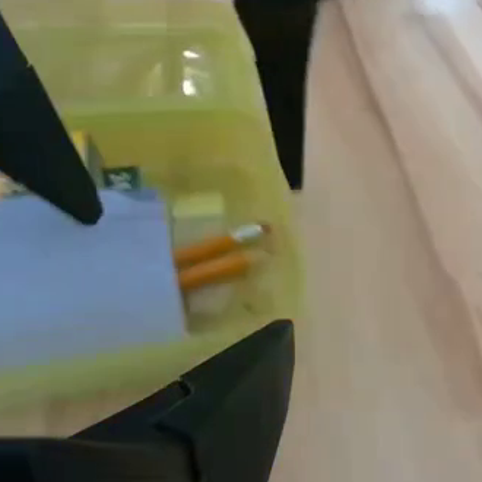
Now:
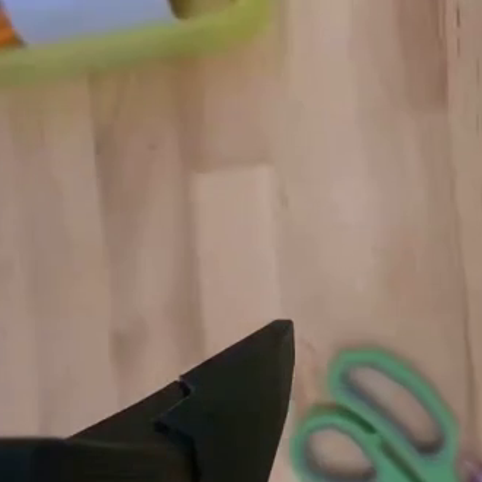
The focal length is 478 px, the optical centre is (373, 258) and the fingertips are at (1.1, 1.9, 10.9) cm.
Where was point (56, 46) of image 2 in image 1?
[10, 371]
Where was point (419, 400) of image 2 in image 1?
out of view
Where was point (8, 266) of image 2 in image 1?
out of view
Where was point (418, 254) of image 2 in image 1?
out of view
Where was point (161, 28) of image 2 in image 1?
[165, 346]
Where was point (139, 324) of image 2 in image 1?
out of view
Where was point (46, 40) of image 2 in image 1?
out of view
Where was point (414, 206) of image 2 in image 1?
out of view
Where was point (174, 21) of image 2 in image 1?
[184, 336]
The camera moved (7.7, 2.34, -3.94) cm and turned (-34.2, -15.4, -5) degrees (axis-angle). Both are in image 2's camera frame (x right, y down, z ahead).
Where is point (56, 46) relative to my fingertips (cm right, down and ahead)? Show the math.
Match in image 1: (10, 371)
Lens distortion: small
With the camera's turn undone = (10, 371) rotated by (34.2, 15.4, 5) degrees = (174, 54)
Disparity in x = 174 - 56 = 118 px
Pixels from centre = 174 - 373 = -199 px
Depth = (focal length · move right - pixels from centre · move ahead) / disparity = (478 · 7.7 - (-199) · (-3.94)) / 118 = (3680.6 - 784.06) / 118 = 2896.54 / 118 = 24.5 cm
Right of the camera ≈ -16.5 cm
Down from the camera ≈ -11.1 cm
From the fingertips = (right, down, depth) - fingertips = (-16.5, -11.1, 24.5) - (1.1, 1.9, 10.9) = (-17.6, -13.0, 13.6) cm
Is that point where the fingertips would close? no
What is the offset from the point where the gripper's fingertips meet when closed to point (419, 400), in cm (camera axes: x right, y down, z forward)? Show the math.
Match in image 1: out of view, so can't triangulate
Estimated depth ≈ 23.9 cm
Right of the camera = (x - centre x) · depth / focal length = (419 - 373) · 23.9 / 478 = 2.3 cm
Down from the camera = (y - centre y) · depth / focal length = (400 - 258) · 23.9 / 478 = 7.1 cm
From the fingertips = (right, down, depth) - fingertips = (2.3, 7.1, 23.9) - (1.1, 1.9, 10.9) = (1.2, 5.2, 13.0) cm
Is that point where the fingertips would close? no
